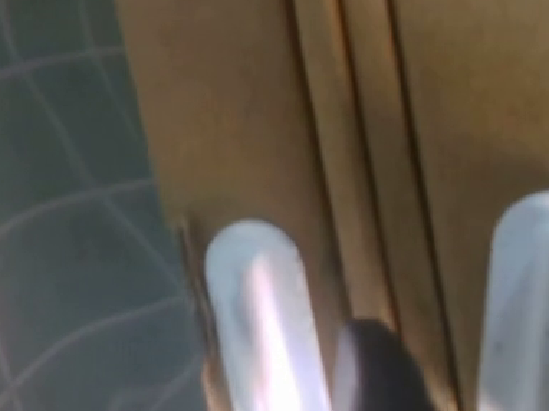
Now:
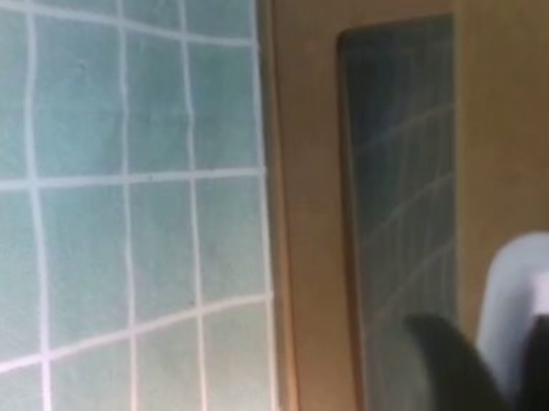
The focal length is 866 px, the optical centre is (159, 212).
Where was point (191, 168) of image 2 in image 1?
out of view
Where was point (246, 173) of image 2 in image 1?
out of view
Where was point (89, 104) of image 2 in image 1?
out of view
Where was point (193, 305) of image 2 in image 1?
out of view
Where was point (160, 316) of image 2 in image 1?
out of view
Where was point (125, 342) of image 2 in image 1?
out of view
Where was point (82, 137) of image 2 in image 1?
out of view
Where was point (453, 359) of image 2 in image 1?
on the gripper
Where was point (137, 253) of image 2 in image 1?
out of view
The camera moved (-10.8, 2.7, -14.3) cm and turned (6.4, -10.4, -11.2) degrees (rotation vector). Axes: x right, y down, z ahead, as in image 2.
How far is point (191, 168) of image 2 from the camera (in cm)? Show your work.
Match in image 1: out of view, so can't triangulate
Depth by eye ≈ 31.1 cm
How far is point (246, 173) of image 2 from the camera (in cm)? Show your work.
Match in image 1: out of view, so can't triangulate
Depth by eye ≈ 34.2 cm
